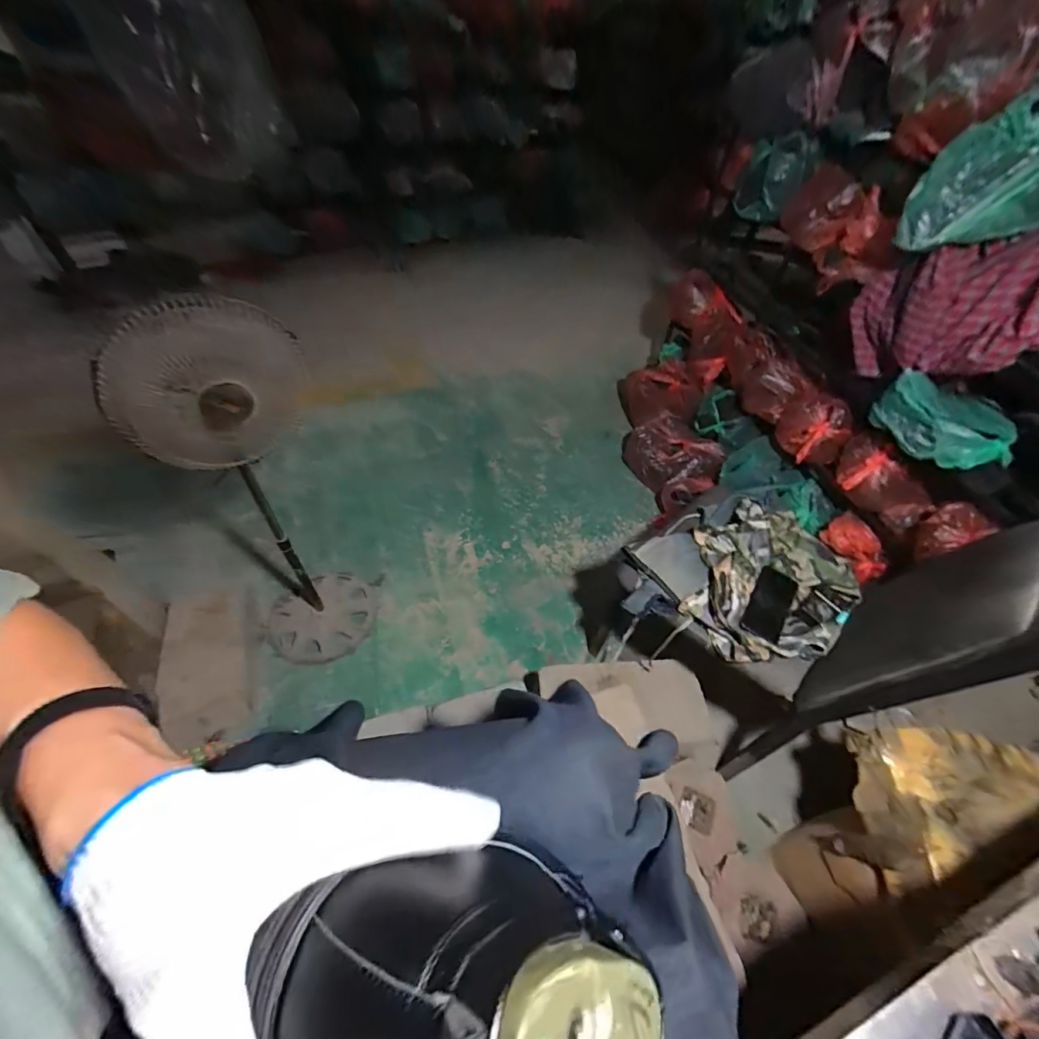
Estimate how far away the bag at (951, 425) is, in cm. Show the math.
Edges: (873, 402), (1011, 460)
Real size: about 34.4 cm
Size in the image = sqrt((1011 - 873)^2 + (460 - 402)^2) = 150 px
Focal length: about 450 px
Distance from the camera = focal length * real size / size in the image = 450 * 34.4 / 150 = 103.2 cm
